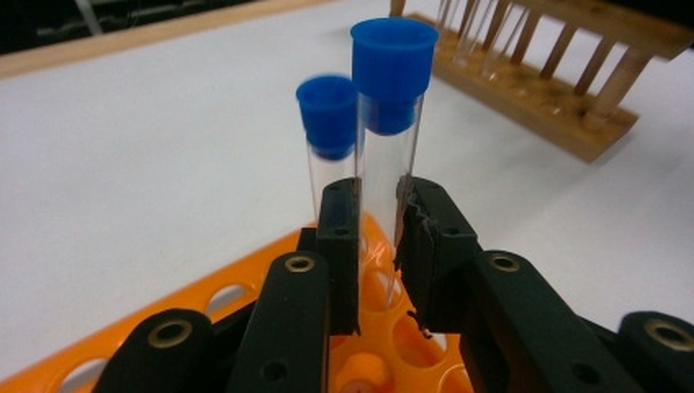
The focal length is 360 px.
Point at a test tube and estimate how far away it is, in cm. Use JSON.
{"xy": [393, 41], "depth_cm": 6.0}
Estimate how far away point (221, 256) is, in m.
0.19
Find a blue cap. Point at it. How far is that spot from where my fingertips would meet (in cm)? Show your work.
Where the fingertips would meet: pixel (377, 221), depth ≈ 11.4 cm
Blue cap: pixel (326, 94), depth ≈ 9.0 cm
Ahead = object depth − fingertip depth = 9.0 − 11.4 = -2.4 cm
Right of the fingertips ≈ -1.5 cm
Down from the fingertips ≈ -3.4 cm
Distance = √(ahead² + right² + down²) = √((-2.4)² + (-1.5)² + (-3.4)²) = 4.4 cm
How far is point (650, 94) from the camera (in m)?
0.32
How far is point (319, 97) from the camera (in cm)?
9.0
